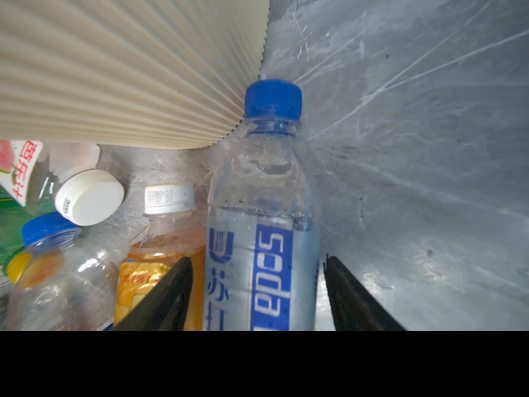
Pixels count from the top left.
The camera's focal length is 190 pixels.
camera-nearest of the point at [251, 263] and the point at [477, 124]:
the point at [251, 263]
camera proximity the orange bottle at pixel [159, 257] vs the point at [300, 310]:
the point at [300, 310]
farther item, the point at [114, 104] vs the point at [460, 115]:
the point at [460, 115]
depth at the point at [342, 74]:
12.3 cm
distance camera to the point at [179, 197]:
11.7 cm
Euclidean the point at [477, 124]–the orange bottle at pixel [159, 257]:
18.5 cm
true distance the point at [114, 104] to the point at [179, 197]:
7.0 cm
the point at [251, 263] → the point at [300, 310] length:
2.6 cm
